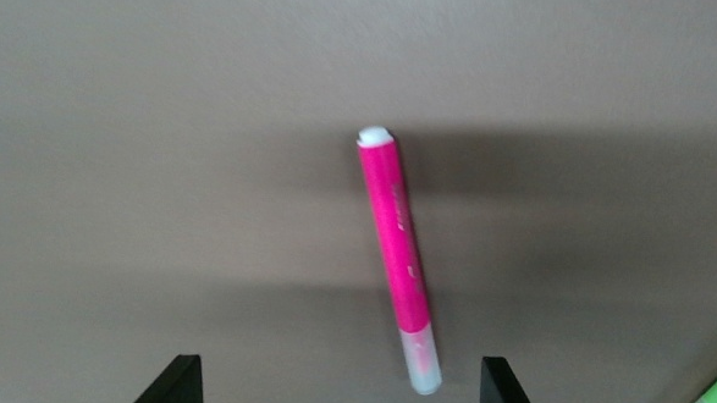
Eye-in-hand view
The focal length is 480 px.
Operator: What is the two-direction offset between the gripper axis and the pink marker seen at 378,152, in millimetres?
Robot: Go 13 millimetres to the right and 74 millimetres up.
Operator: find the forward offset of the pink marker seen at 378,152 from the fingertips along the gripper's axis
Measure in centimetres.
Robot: 4.5 centimetres in the pointing direction.
